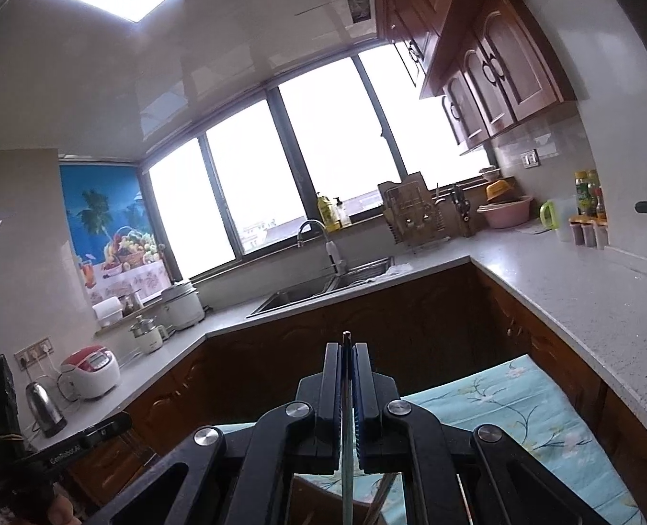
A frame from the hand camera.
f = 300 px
For the open brown box at (308, 520) and the point at (361, 80), whose distance to the camera is larger?
the point at (361, 80)
I'm wondering how far the open brown box at (308, 520) is from the point at (361, 80). [centimetres]
~224cm
The point at (387, 301) vs the point at (127, 195), which is nearer the lens?
the point at (387, 301)
Distance of the point at (277, 368) from the lens in centimetres?
~148cm
